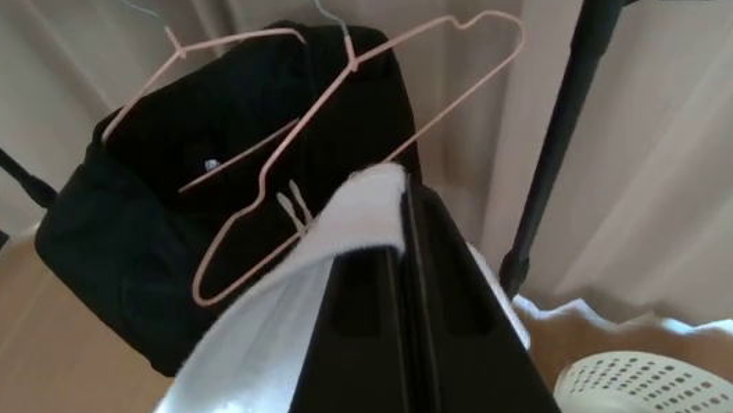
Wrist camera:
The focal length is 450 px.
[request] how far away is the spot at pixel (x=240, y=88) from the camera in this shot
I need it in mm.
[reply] Its depth is about 465 mm.
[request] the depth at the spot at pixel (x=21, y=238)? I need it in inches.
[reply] Somewhere near 64.9 in.
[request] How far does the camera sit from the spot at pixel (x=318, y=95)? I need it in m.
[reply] Depth: 0.491 m.
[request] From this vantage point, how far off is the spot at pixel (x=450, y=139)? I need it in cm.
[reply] Roughly 79.0 cm.
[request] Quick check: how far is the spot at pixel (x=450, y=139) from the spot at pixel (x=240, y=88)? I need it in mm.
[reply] Best guess: 425 mm.
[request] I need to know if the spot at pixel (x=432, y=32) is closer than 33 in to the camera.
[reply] Yes
